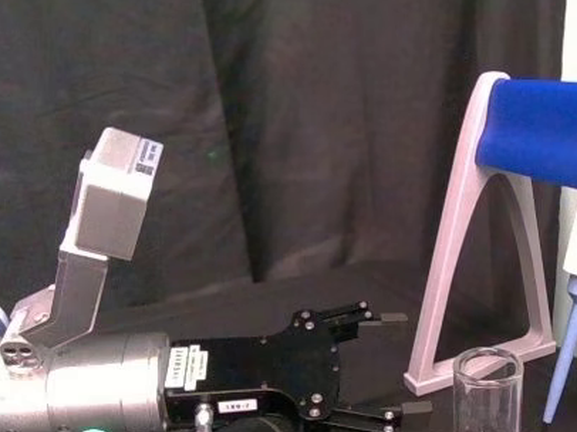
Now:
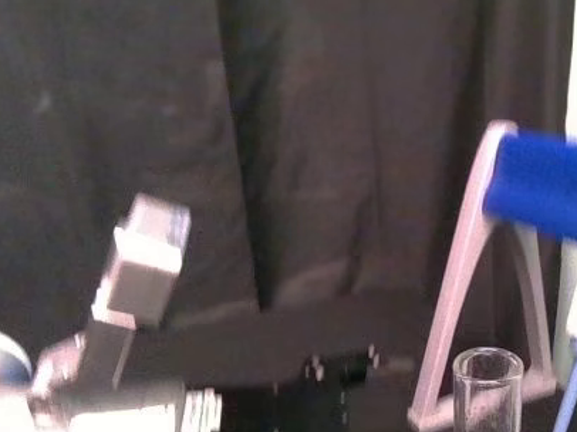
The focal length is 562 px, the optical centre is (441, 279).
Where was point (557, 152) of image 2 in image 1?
[551, 94]
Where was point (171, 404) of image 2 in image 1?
[154, 357]
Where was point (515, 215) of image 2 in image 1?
[509, 164]
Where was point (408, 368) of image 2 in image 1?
[401, 320]
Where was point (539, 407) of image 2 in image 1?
[539, 371]
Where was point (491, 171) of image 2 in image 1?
[483, 120]
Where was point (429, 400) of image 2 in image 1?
[426, 360]
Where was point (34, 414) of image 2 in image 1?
[9, 365]
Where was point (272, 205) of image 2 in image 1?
[262, 174]
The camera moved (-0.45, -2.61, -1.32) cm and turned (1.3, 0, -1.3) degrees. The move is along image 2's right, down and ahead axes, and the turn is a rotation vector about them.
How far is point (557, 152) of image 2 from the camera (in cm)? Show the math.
In image 1: (551, 94)
Lens distortion: small
Without the rotation = (551, 94) rotated by (-1.3, 0, 1.3) degrees = (554, 111)
Disparity in y = 111 - 152 = -41 px
Pixels from centre = 111 - 279 = -168 px
Depth = (focal length * move down - pixels from centre * move ahead) / disparity = (562 * (-2.61) - (-168) * (-1.32)) / (-41) = (-1466.82 - 221.76) / (-41) = -1688.58 / (-41) = 41.2 cm
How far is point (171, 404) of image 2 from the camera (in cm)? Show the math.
In image 1: (154, 357)
Lens distortion: small
Without the rotation = (154, 357) rotated by (-1.3, 0, 1.3) degrees = (151, 363)
Disparity in y = 363 - 404 = -41 px
Pixels from centre = 363 - 279 = 84 px
Depth = (focal length * move down - pixels from centre * move ahead) / disparity = (562 * (-2.61) - 84 * (-1.32)) / (-41) = (-1466.82 - (-110.88)) / (-41) = -1355.94 / (-41) = 33.1 cm
